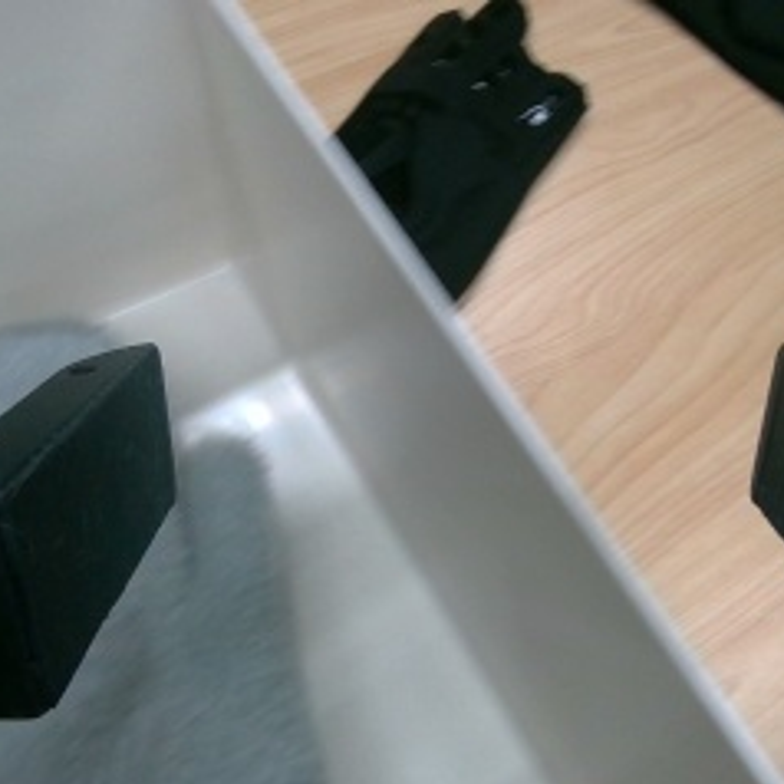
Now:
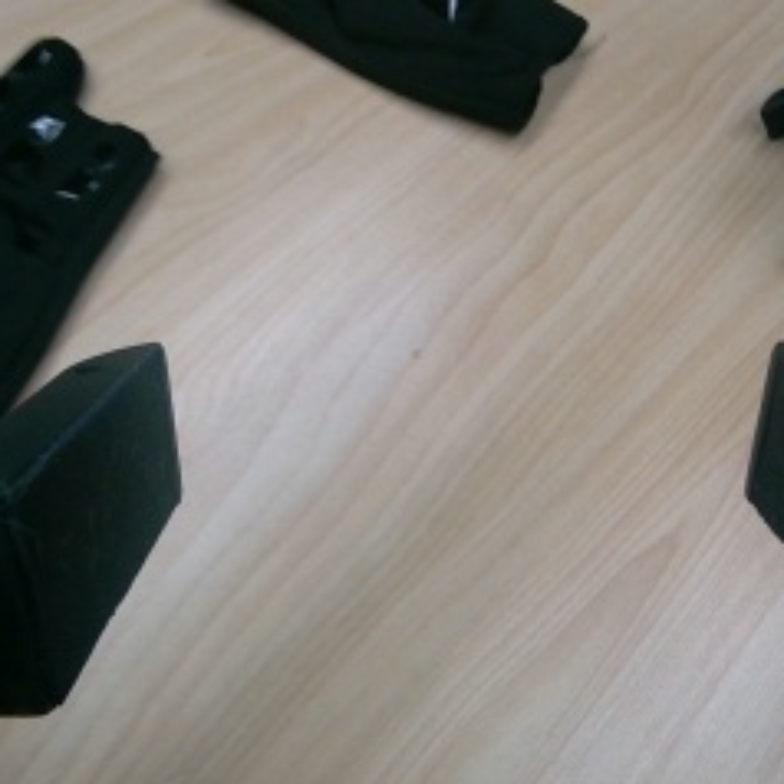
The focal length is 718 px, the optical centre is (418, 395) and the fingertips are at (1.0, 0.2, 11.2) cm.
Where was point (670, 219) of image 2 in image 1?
out of view
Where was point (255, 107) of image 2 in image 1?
[655, 82]
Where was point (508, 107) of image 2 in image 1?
out of view
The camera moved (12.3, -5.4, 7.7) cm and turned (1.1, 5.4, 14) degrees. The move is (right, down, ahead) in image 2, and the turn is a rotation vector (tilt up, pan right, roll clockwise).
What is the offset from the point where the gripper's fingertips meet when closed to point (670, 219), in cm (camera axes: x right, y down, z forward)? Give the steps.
Match in image 1: out of view, so can't triangulate
Depth ≈ 32.0 cm
Right of the camera = (x − centre x) × depth / focal length = (670 − 418) × 32.0 / 718 = 11.2 cm
Down from the camera = (y − centre y) × depth / focal length = (219 − 395) × 32.0 / 718 = -7.8 cm
From the fingertips = (right, down, depth) − fingertips = (11.2, -7.8, 32.0) − (1.0, 0.2, 11.2) = (10.2, -8.0, 20.8) cm
If I closed now, would that point be between the fingertips? no
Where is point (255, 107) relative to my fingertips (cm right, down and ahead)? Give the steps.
Match in image 1: (655, 82)
Lens distortion: small
Corrected for the turn = (655, 82) rotated by (-1.1, -5.4, -14) degrees = (503, 66)
Parallax in x = 503 − 255 = 248 px
Pixels from centre = 503 − 418 = 85 px
Depth = (focal length × move right − pixels from centre × move ahead) / parallax = (718 × 12.3 − 85 × 7.7) / 248 = (8831.4 − 654.5) / 248 = 8176.9 / 248 = 33.0 cm
Right of the camera ≈ -7.6 cm
Down from the camera ≈ -13.4 cm
From the fingertips = (right, down, depth) − fingertips = (-7.6, -13.4, 33.0) − (1.0, 0.2, 11.2) = (-8.6, -13.6, 21.8) cm
If I closed now, would that point be between the fingertips? no
